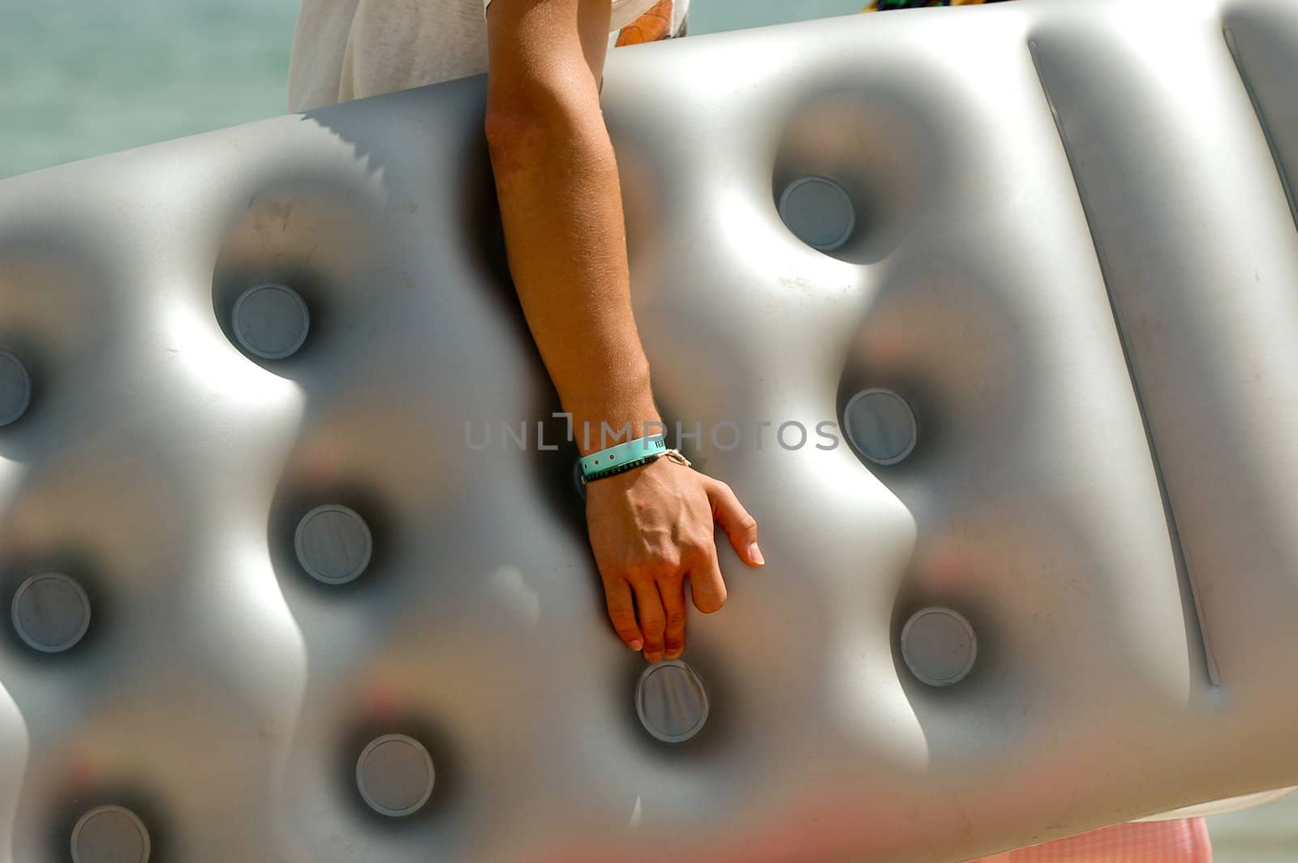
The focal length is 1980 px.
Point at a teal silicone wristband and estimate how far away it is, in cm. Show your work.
Position in the image: (622, 457)
Edges: (582, 471), (666, 441)
Size in the image = sqrt((666 - 582)^2 + (471 - 441)^2) = 89 px
Actual size ≈ 6.0 cm
Depth = focal length * actual size / size in the image = 1980 * 6.0 / 89 = 133.5 cm
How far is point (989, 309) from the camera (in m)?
1.42
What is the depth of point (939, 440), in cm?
141.5
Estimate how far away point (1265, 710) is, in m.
1.37
